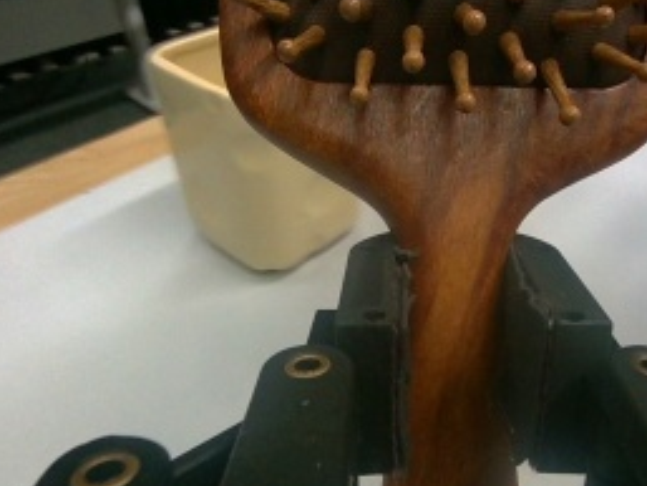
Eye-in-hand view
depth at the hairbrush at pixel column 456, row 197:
8.1 centimetres
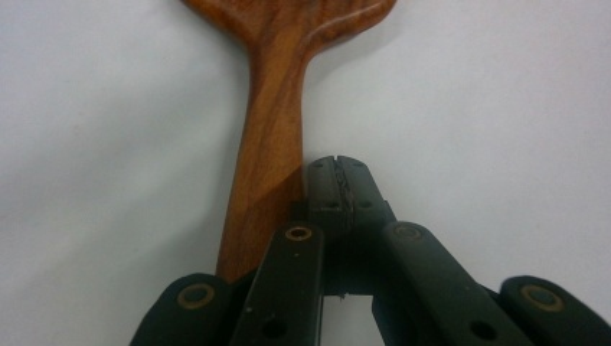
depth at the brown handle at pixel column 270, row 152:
8.8 centimetres
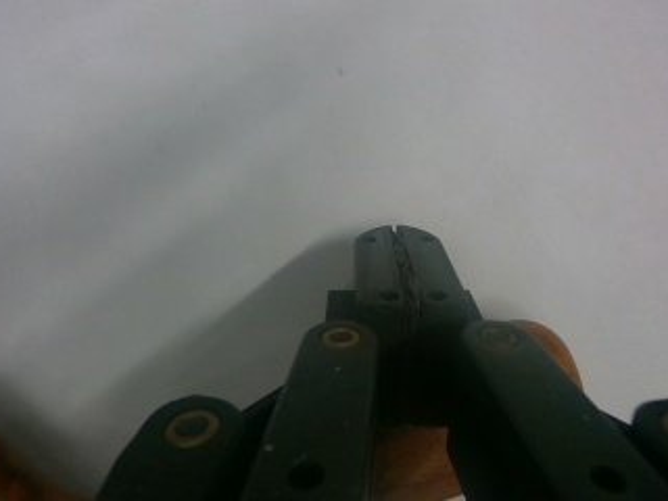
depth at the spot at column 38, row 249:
10.1 centimetres
